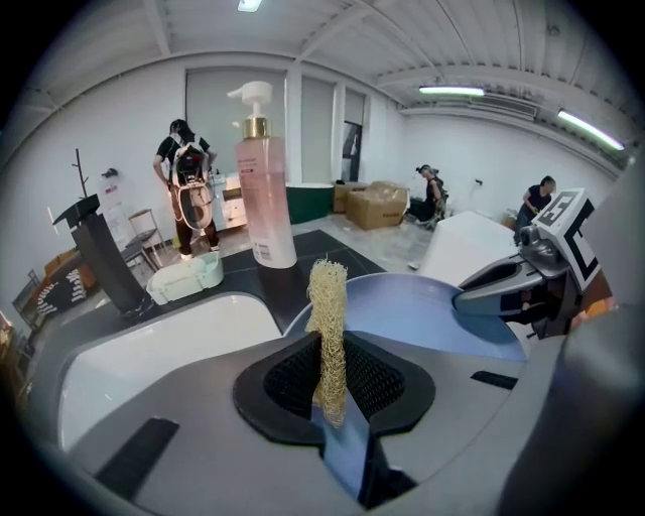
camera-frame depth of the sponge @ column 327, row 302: 0.09 m
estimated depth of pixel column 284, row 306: 0.18 m
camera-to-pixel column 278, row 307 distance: 0.18 m
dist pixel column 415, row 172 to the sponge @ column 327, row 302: 4.90 m
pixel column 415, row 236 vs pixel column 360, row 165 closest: pixel column 415, row 236
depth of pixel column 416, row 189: 3.76 m
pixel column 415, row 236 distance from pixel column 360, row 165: 2.36 m
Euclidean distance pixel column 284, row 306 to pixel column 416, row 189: 4.81 m
